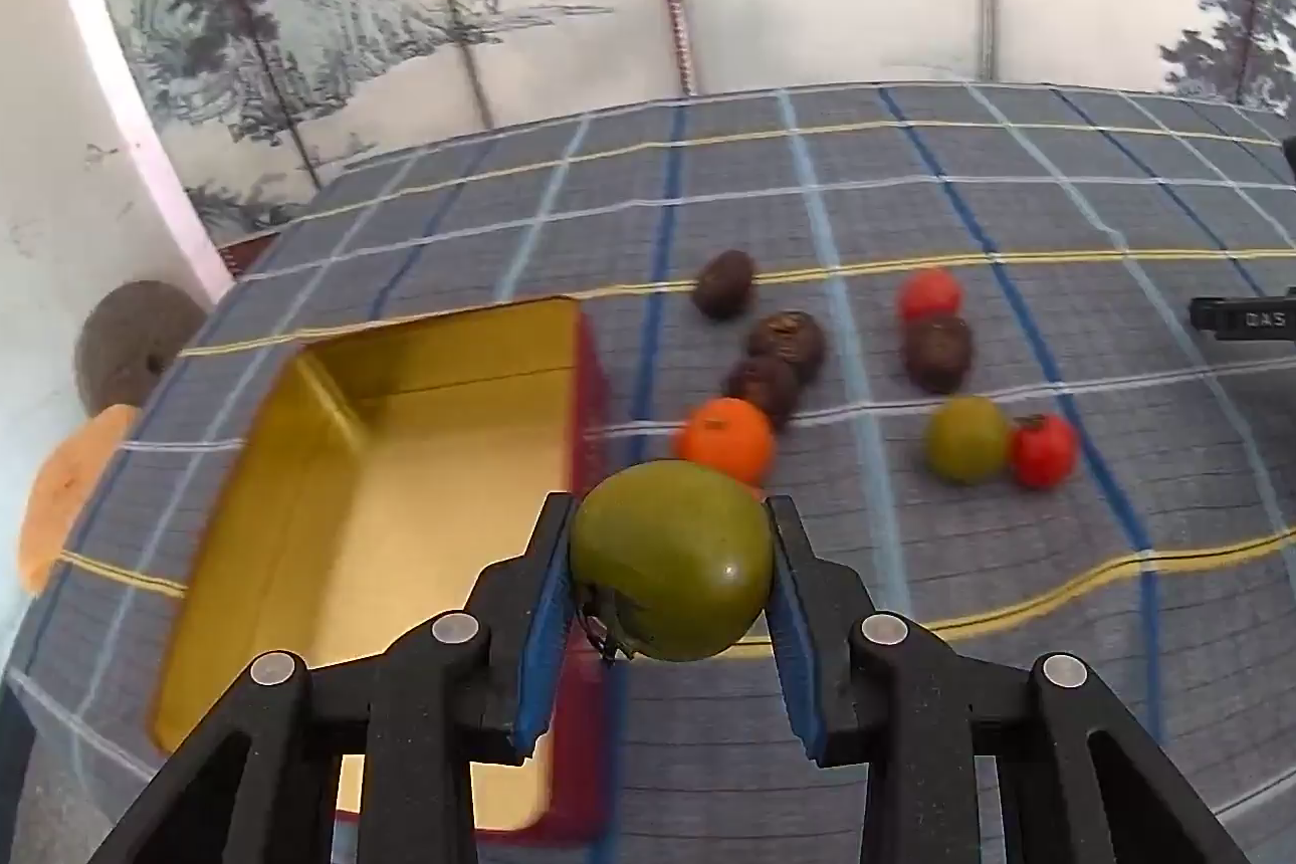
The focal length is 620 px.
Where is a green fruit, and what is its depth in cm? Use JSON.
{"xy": [671, 551], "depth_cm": 9.4}
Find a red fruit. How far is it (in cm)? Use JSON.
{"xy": [1045, 442], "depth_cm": 20.9}
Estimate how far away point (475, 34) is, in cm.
104.0
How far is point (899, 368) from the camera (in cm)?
28.9
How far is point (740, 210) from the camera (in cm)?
42.2
